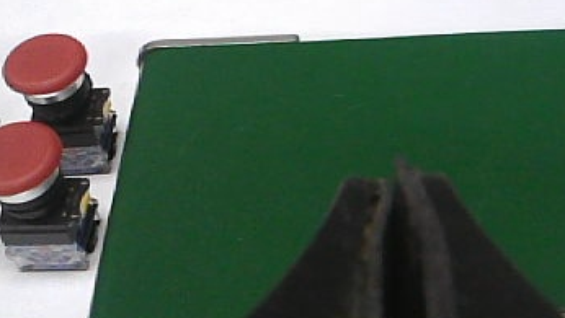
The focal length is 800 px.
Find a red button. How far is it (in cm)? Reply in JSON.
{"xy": [48, 64], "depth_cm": 37.7}
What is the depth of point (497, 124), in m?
0.36
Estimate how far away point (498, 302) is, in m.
0.08
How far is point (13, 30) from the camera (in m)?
0.50
